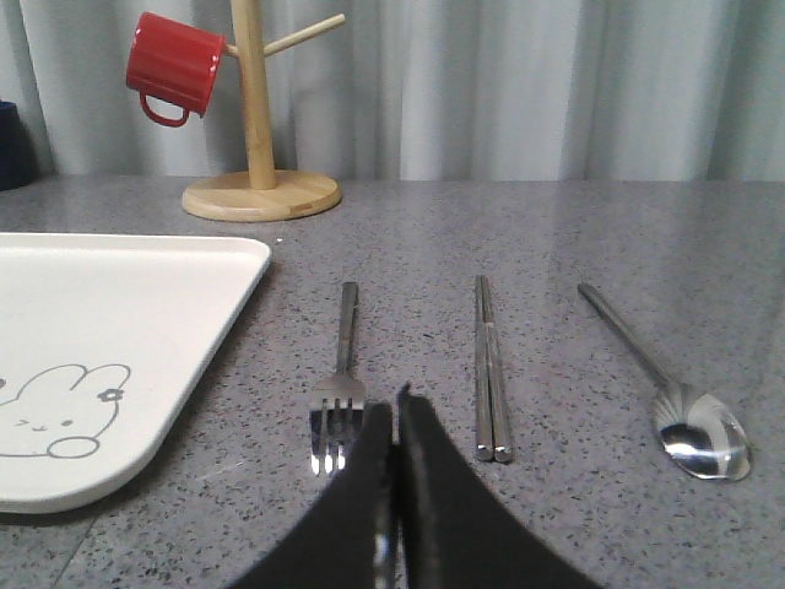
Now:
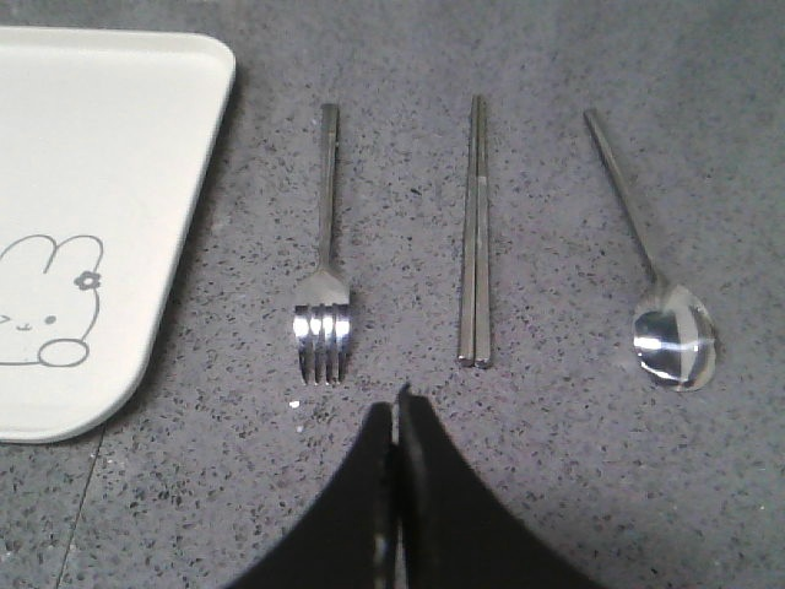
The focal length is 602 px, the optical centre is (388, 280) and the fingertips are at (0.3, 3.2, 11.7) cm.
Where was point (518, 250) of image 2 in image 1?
[529, 375]
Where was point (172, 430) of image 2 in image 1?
[171, 513]
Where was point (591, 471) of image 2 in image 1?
[637, 552]
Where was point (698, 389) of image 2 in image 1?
[738, 480]
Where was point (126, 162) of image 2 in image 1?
[164, 318]
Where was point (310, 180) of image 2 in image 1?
[330, 329]
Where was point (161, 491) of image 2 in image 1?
[149, 568]
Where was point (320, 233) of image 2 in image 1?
[338, 360]
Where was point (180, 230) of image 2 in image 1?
[204, 357]
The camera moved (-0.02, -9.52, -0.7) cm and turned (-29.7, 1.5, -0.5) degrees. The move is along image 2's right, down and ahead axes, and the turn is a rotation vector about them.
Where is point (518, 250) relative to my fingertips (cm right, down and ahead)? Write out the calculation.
Same point in image 1: (529, 375)
Lens distortion: small
Corrected for the turn = (529, 375) rotated by (29.7, -1.5, 0.5) degrees = (520, 54)
Parallax in y = 54 − 250 = -196 px
Pixels from centre = 54 − 280 = -226 px
Depth = (focal length × move down − pixels from centre × move ahead) ÷ parallax = (602 × (-9.52) − (-226) × (-0.7)) ÷ (-196) = (-5731.04 − 158.2) ÷ (-196) = -5889.24 ÷ (-196) = 30.0 cm
Right of the camera = (x − centre x) × depth ÷ focal length = (518 − 388) × 30.0 ÷ 602 = 6.5 cm
Down from the camera = (y − centre y) × depth ÷ focal length = (250 − 280) × 30.0 ÷ 602 = -1.5 cm
From the fingertips = (right, down, depth) − fingertips = (6.5, -1.5, 30.0) − (0.3, 3.2, 11.7) = (6.2, -4.7, 18.3) cm
Would closing now pinch that exact spot? no
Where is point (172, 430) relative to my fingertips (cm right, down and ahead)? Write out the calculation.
Same point in image 1: (171, 513)
Lens distortion: small
Corrected for the turn = (171, 513) rotated by (29.7, -1.5, 0.5) degrees = (165, 188)
Parallax in y = 188 − 430 = -242 px
Pixels from centre = 188 − 280 = -92 px
Depth = (focal length × move down − pixels from centre × move ahead) ÷ parallax = (602 × (-9.52) − (-92) × (-0.7)) ÷ (-242) = (-5731.04 − 64.4) ÷ (-242) = -5795.44 ÷ (-242) = 23.9 cm
Right of the camera = (x − centre x) × depth ÷ focal length = (172 − 388) × 23.9 ÷ 602 = -8.6 cm
Down from the camera = (y − centre y) × depth ÷ focal length = (430 − 280) × 23.9 ÷ 602 = 6.0 cm
From the fingertips = (right, down, depth) − fingertips = (-8.6, 6.0, 23.9) − (0.3, 3.2, 11.7) = (-8.9, 2.8, 12.2) cm
Would closing now pinch that exact spot? no
